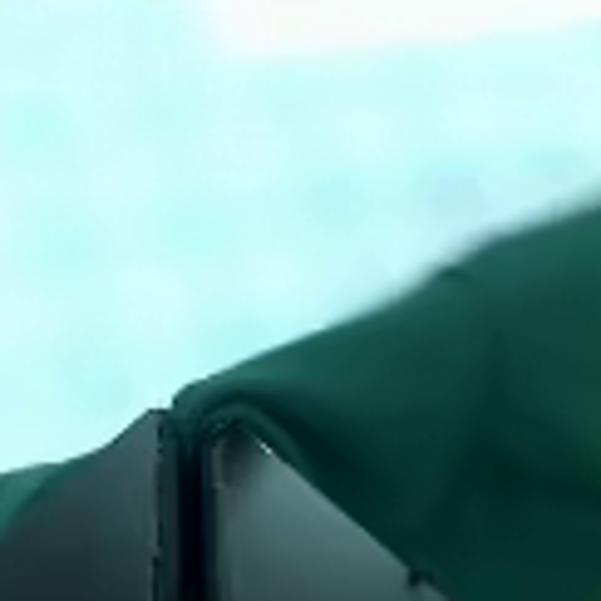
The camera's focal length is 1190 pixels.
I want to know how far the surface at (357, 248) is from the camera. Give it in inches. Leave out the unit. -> 26.7
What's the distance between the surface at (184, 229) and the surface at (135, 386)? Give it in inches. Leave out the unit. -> 3.9
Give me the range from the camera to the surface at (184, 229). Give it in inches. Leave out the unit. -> 25.8
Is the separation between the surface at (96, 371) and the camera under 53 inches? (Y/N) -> Y
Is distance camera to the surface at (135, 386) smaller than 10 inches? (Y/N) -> N
